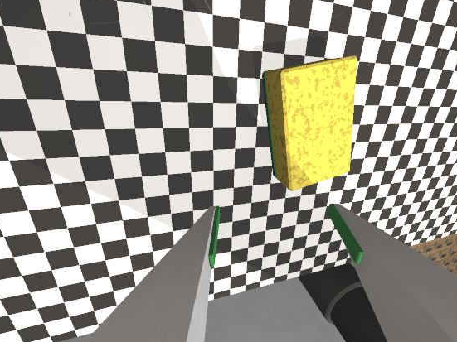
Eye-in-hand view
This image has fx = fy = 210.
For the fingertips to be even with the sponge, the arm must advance 74 mm.
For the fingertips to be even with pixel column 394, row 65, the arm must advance 147 mm.
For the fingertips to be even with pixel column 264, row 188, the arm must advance 94 mm.
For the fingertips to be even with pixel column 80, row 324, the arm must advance 24 mm.
